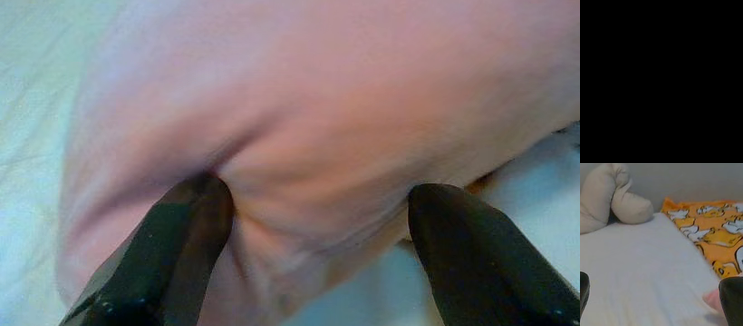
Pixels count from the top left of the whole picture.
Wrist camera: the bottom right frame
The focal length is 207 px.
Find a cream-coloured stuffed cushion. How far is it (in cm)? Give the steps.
Position in the image: (606, 200)
Edges: (596, 167), (607, 223)
Apparent size = √((607 - 596)² + (223 - 167)²) = 57 px
True size ≈ 28.2 cm
Depth = focal length × true size / apparent size = 207 × 28.2 / 57 = 102.4 cm
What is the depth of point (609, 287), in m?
0.55
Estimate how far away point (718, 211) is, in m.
1.04
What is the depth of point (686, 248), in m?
0.71
